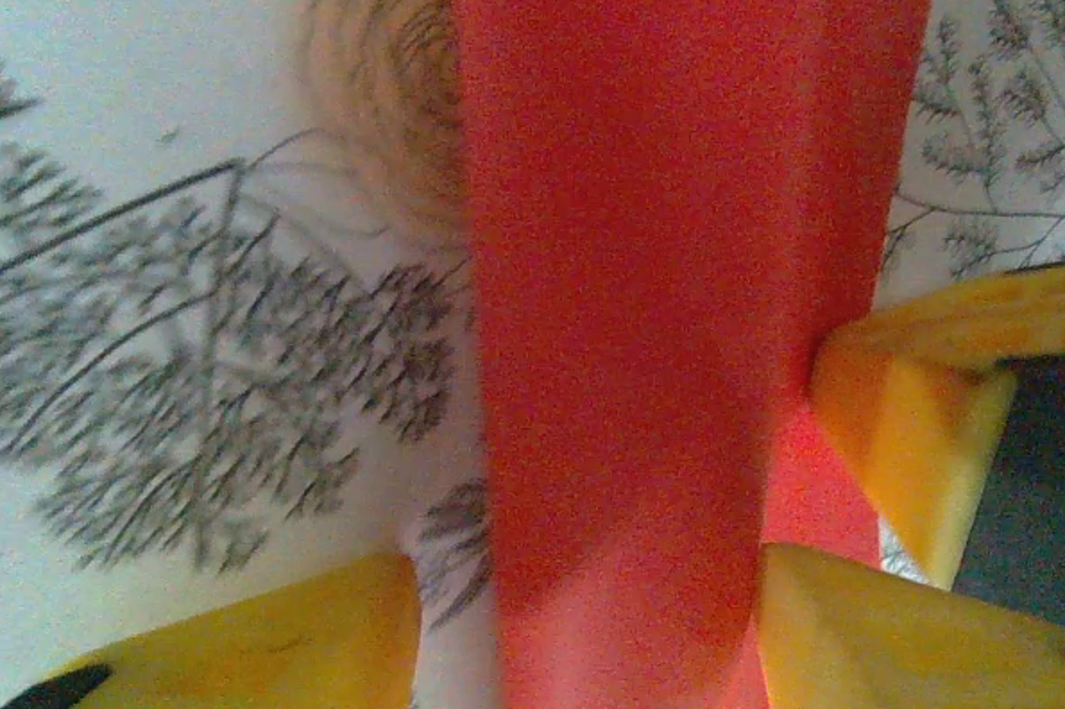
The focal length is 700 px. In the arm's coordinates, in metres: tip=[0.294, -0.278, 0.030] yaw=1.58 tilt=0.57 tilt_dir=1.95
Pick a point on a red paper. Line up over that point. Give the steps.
Red paper: at (688, 67)
Spot straight below the gripper: (547, 544)
Gap right in the picture ~ 0.020 m
Gap up in the picture ~ 0.066 m
Picture right, in the arm's axes = (cos(yaw), sin(yaw)) = (cos(1.58), sin(1.58)) = (-0.009, 1.000)
Picture up, in the arm's axes = (-sin(yaw), cos(yaw)) = (-1.000, -0.009)
Move = gap right * picture right + gap up * picture up = 0.020 * (-0.009, 1.000) + 0.066 * (-1.000, -0.009) = (-0.066, 0.019) m
New position = tip + move = (0.294, -0.278) + (-0.066, 0.019) = (0.228, -0.259) m
Distance to move = sqrt((-0.066)**2 + 0.019**2) = 0.069 m
Lined up to begin with (within 0.02 m)? 0.069 >= 0.02, so no
